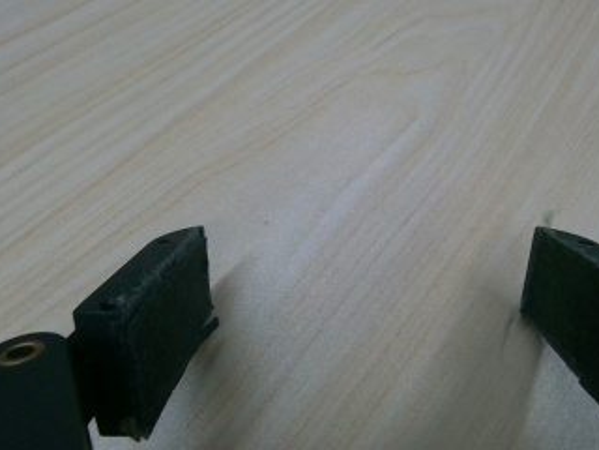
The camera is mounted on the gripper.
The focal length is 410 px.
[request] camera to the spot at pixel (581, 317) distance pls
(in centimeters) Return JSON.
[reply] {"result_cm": 7.0}
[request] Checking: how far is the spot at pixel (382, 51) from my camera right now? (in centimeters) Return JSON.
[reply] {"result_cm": 14.6}
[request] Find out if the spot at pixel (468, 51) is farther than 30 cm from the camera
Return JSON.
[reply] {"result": false}
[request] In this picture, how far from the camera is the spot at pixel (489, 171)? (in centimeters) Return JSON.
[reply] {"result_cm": 11.8}
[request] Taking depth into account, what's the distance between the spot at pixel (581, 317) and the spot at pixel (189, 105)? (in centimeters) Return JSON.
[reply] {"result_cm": 12.5}
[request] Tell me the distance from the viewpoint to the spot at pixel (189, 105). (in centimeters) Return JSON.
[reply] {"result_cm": 13.9}
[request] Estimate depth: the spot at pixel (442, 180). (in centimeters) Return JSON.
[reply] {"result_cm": 11.8}
